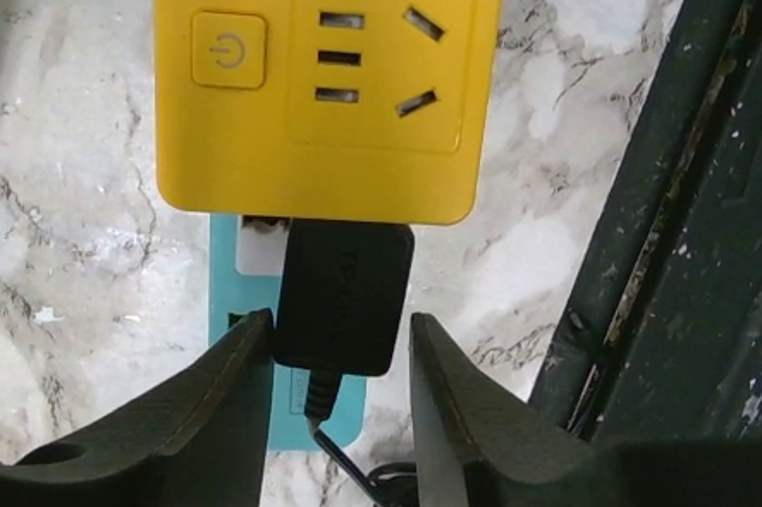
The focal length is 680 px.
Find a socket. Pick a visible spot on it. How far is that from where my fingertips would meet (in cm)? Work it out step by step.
Where the fingertips would meet: pixel (341, 327), depth ≈ 14.9 cm
Socket: pixel (325, 2), depth ≈ 11.2 cm
Forward = object depth - fingertip depth = 11.2 - 14.9 = -3.7 cm
Right of the fingertips ≈ -0.1 cm
Down from the fingertips ≈ -5.9 cm
Straight-line distance = √(forward² + right² + down²) = √((-3.7)² + (-0.1)² + (-5.9)²) = 7.0 cm
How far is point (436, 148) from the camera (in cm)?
12.3
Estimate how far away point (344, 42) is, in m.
0.12
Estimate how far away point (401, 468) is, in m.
0.26
